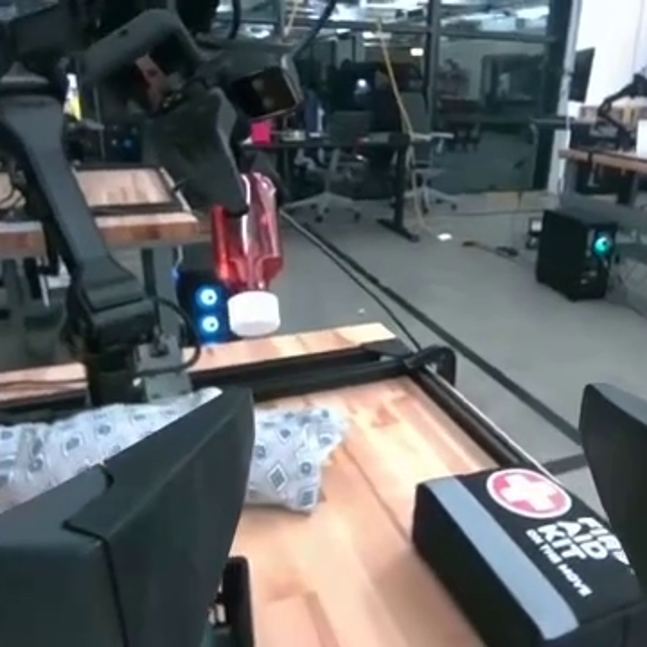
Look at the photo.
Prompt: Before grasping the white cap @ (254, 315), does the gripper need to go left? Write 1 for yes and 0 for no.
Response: 1

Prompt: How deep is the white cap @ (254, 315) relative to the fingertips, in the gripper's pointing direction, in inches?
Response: 9 in

